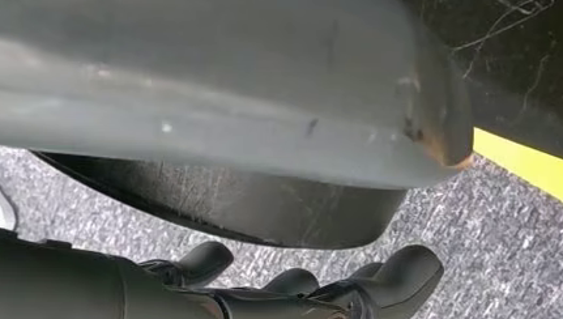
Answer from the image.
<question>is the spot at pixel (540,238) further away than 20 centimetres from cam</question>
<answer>yes</answer>
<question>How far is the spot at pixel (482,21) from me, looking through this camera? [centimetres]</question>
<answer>9.4 centimetres</answer>
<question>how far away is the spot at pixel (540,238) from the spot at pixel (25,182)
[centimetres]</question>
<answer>76.9 centimetres</answer>
